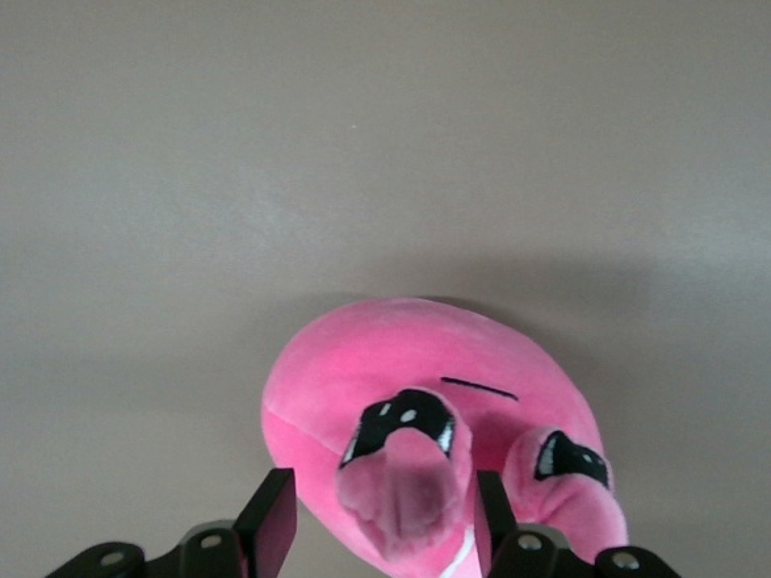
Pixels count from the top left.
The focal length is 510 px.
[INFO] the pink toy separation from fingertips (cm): 2.4
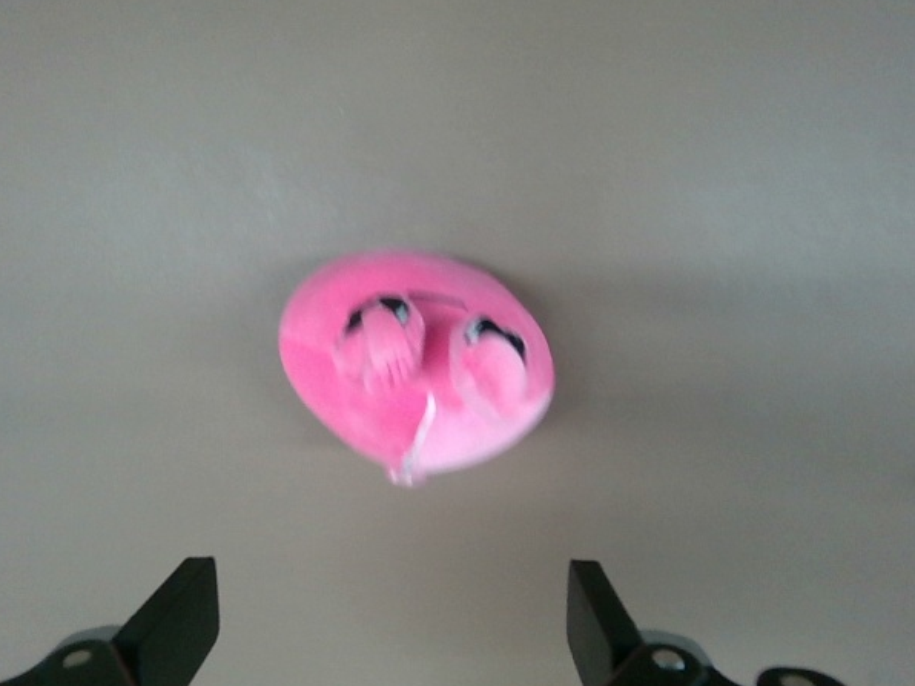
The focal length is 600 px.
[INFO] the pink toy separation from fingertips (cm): 16.5
